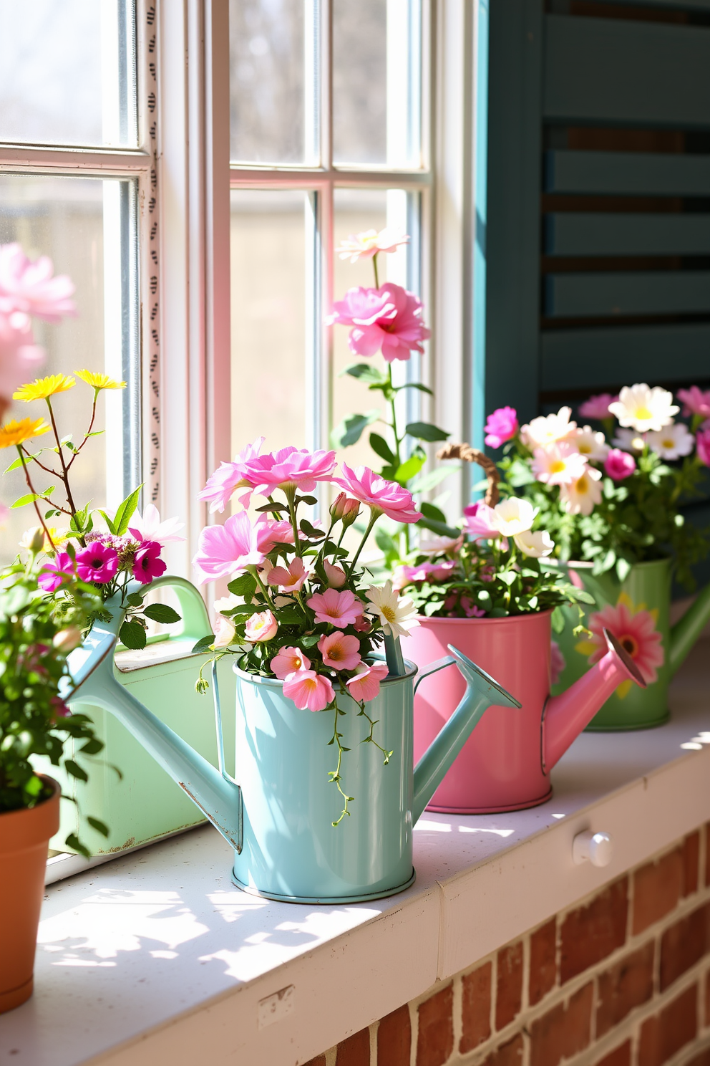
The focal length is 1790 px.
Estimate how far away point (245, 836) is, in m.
1.401
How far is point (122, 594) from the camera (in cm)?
140.4
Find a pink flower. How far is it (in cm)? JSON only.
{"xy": [382, 321], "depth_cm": 155.2}
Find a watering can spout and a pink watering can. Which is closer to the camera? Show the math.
Watering can spout: pixel (151, 729), depth ≈ 137.3 cm
Pink watering can: pixel (506, 731), depth ≈ 154.8 cm
Compare the depths: 137.3 < 154.8
Closer: watering can spout
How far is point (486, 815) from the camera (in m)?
1.559
